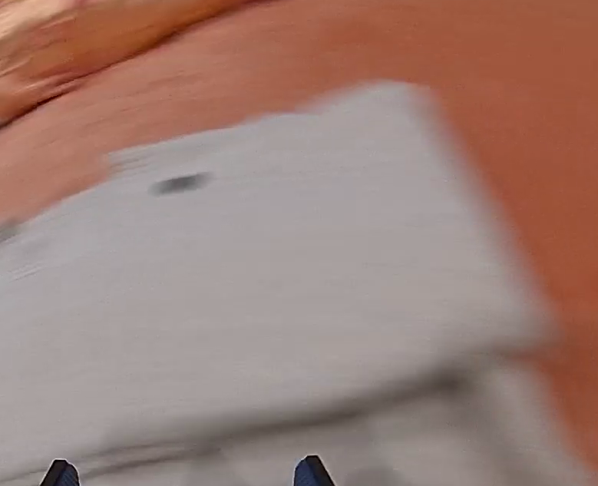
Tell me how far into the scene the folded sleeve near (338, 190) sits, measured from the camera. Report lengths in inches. about 8.9 inches
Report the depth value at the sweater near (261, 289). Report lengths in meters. about 0.196 meters
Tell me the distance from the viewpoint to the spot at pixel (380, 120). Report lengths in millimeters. about 255 millimeters
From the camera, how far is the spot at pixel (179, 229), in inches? about 9.9 inches
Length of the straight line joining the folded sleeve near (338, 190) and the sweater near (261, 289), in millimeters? about 64 millimeters
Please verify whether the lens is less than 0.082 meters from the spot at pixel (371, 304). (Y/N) N
